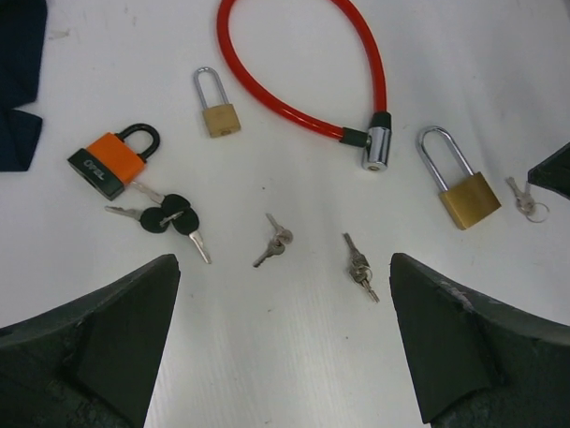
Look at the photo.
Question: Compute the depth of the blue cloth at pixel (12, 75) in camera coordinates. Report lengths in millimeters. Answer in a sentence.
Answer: Along the camera's viewing axis, the blue cloth at pixel (12, 75) is 303 millimeters out.

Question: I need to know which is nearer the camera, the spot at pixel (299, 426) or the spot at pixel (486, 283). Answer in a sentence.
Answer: From the camera's viewpoint, the closer of the spot at pixel (299, 426) and the spot at pixel (486, 283) is the spot at pixel (299, 426).

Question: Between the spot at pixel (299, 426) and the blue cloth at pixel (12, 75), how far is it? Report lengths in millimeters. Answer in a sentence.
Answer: The straight-line distance between the blue cloth at pixel (12, 75) and the spot at pixel (299, 426) is 380 millimeters.

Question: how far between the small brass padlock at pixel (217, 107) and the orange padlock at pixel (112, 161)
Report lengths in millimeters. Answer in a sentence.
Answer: A straight line from the small brass padlock at pixel (217, 107) to the orange padlock at pixel (112, 161) would be 105 millimeters long.

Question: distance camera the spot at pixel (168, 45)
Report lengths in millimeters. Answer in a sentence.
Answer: By my estimate, the spot at pixel (168, 45) is 354 millimeters from the camera.

